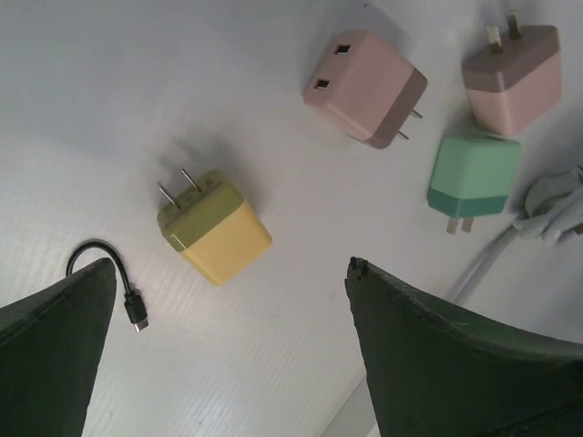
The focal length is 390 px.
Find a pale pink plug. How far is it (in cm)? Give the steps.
Pixel: (367, 84)
Opposite edges: (322, 59), (408, 115)
Apparent span = √((408 − 322)² + (115 − 59)²) = 103 px
Actual span ≈ 5.0 cm
Depth = focal length × actual span / apparent span = 390 × 5.0 / 103 = 18.9 cm
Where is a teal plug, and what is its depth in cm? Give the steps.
Pixel: (477, 159)
Opposite edges: (462, 217), (483, 136)
Apparent span = √((483 − 462)² + (217 − 136)²) = 84 px
Actual span ≈ 4.8 cm
Depth = focal length × actual span / apparent span = 390 × 4.8 / 84 = 22.3 cm
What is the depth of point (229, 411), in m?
0.28
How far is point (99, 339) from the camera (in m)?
0.13
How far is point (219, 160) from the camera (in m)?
0.20
